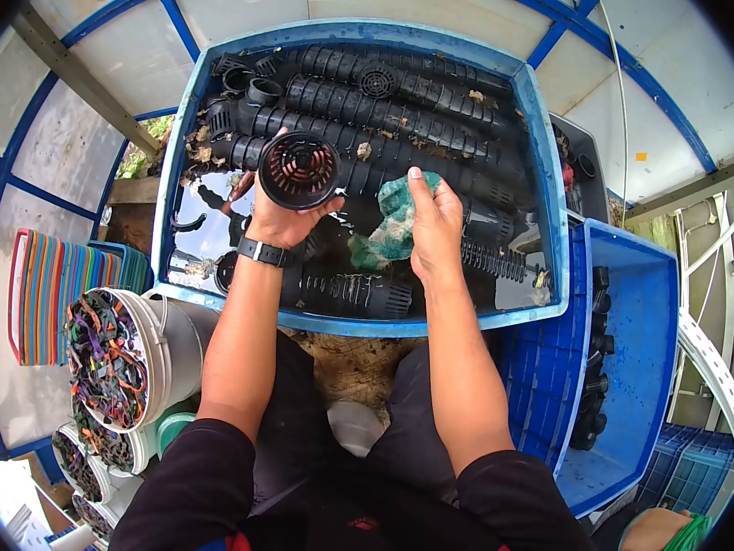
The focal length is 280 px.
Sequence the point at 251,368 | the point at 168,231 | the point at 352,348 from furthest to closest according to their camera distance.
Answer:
1. the point at 352,348
2. the point at 168,231
3. the point at 251,368

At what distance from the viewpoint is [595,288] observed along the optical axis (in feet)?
2.644

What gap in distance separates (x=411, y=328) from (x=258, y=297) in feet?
0.771

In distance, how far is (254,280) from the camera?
11.98 inches

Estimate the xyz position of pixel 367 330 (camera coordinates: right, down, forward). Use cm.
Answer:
(0.1, 8.4, 42.6)

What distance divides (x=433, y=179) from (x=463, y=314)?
0.548 ft

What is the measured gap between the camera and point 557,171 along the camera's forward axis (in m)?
0.446

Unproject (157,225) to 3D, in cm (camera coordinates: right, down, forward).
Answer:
(-38.3, -9.4, 40.4)

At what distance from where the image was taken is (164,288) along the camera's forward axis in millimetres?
404

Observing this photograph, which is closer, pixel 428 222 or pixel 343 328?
pixel 428 222

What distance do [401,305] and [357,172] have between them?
23.2 cm

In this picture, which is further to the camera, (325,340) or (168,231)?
(325,340)

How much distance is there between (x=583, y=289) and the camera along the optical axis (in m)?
0.471

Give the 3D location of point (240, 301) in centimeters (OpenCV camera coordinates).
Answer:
(-14.4, 2.9, 29.7)

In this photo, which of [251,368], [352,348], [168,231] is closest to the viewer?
[251,368]

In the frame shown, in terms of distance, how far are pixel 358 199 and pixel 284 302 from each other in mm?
208

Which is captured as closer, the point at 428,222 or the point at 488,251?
the point at 428,222

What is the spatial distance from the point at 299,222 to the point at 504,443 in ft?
1.260

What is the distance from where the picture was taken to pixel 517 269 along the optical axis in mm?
463

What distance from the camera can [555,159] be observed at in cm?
44.8

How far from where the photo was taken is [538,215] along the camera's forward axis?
19.58 inches

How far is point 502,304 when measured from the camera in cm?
46.1

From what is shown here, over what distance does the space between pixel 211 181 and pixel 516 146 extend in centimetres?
66.5
